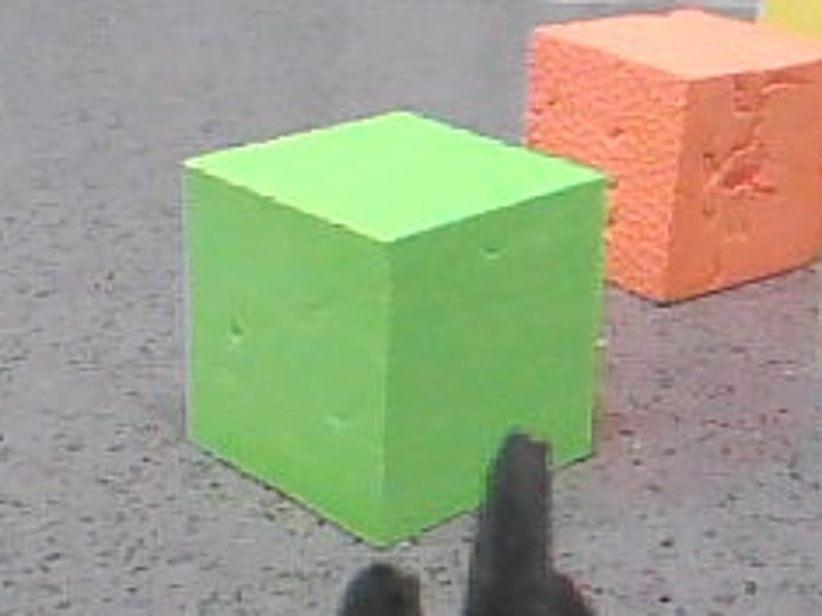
If a finger tracing straight across the picture must touch the orange cube near (708, 117) before the green cube near (397, 267), does it start from the right or left? Right
Counting pixel columns from the left edge, does the orange cube near (708, 117) sit in a lower-numbered column than the green cube near (397, 267)? No
Once the picture is rotated 180 degrees, which would have the larger top-origin y pixel value, the green cube near (397, 267) or the orange cube near (708, 117)? The orange cube
